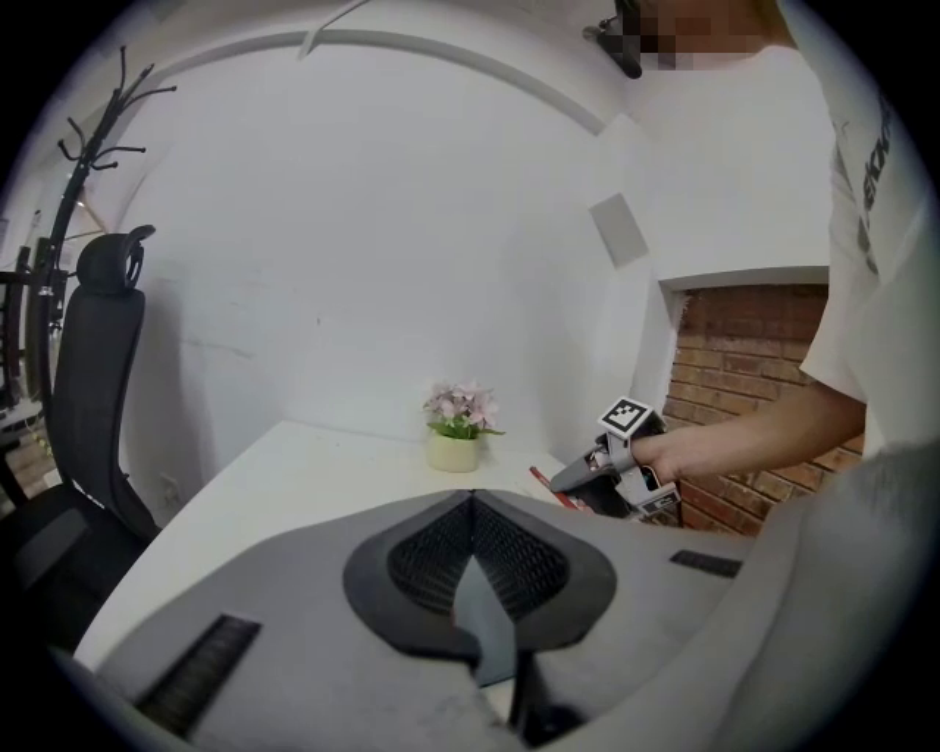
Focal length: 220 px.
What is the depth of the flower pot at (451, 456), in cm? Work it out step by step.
Physical size ≈ 11.3 cm
Edge pixels: (428, 450), (477, 459)
Size in pixels = √((477 − 428)² + (459 − 450)²) = 50 px
Distance from the camera = focal length × physical size / size in pixels = 220 × 11.3 / 50 = 49.7 cm
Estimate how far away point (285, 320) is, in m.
0.446
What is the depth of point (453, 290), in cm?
55.9
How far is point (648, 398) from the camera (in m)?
0.641
